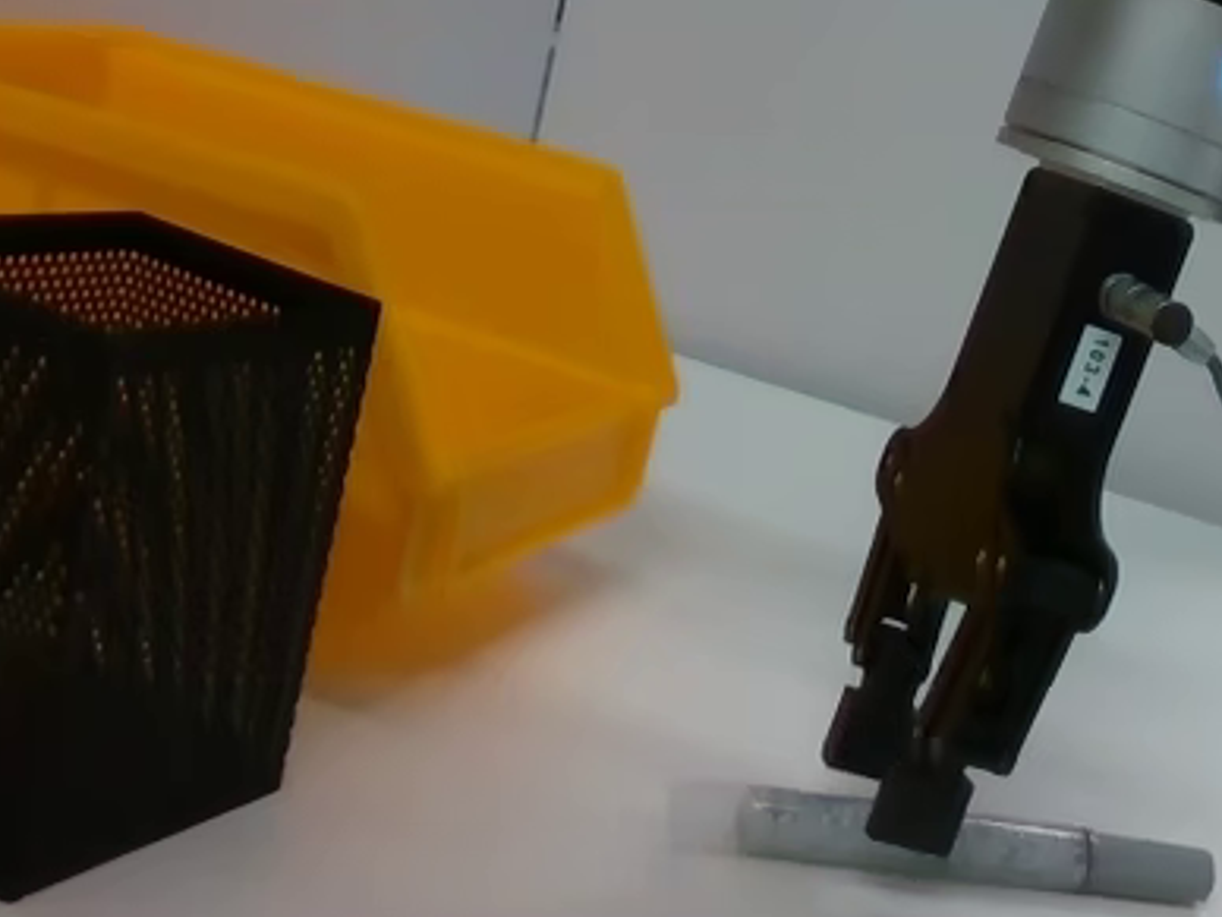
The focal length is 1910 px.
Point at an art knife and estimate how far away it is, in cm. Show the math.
Position in the image: (981, 849)
Edge pixels: (735, 818), (1212, 882)
Span in pixels = √((1212 - 735)² + (882 - 818)²) = 481 px
Actual span ≈ 11.6 cm
Depth = focal length · actual span / span in pixels = 1910 · 11.6 / 481 = 46.1 cm
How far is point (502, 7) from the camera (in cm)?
86.2
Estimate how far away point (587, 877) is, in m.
0.407
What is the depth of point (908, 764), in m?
0.414
